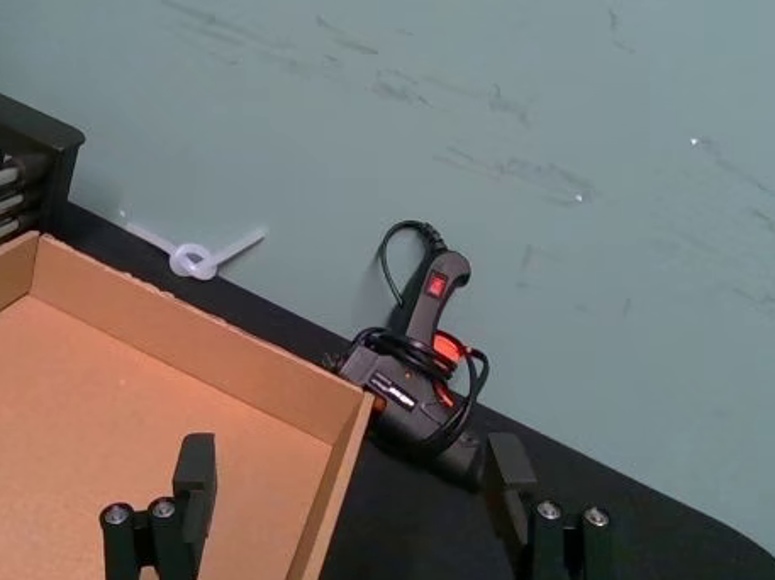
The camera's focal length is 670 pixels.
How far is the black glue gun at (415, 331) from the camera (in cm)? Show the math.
Physical span ≈ 13.4 cm
Edges: (408, 458), (421, 223)
Span in the image = √((421 − 408)² + (458 − 223)²) = 235 px
Distance = focal length × physical span / span in the image = 670 × 13.4 / 235 = 38.2 cm
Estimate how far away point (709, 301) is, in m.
0.364
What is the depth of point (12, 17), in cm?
43.7
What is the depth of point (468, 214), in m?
0.385
